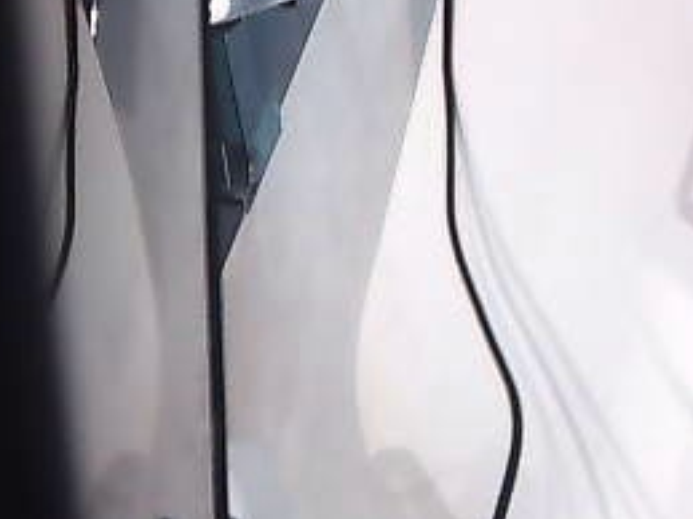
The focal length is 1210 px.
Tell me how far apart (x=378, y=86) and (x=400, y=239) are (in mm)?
1541

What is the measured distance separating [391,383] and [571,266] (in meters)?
0.146

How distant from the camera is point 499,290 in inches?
17.18

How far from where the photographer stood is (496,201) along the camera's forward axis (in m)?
0.441

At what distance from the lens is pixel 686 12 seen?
344mm

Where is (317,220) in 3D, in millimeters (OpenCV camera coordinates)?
(-55, -72, 2287)

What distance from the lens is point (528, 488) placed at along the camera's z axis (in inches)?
16.29

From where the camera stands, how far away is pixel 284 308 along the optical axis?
2.453 m

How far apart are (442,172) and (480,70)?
0.046 metres

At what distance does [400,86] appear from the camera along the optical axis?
1938mm

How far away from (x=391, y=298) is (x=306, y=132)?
1895 mm

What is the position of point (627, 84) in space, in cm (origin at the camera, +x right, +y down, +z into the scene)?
(8.5, -5.3, 36.9)

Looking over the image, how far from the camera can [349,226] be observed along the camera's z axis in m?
2.132

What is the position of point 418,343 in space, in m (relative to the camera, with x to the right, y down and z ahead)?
(0.029, 0.033, 0.498)

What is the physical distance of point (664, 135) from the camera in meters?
0.351

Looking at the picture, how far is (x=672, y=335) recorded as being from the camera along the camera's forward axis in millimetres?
345

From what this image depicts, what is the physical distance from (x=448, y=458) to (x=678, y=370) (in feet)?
0.473
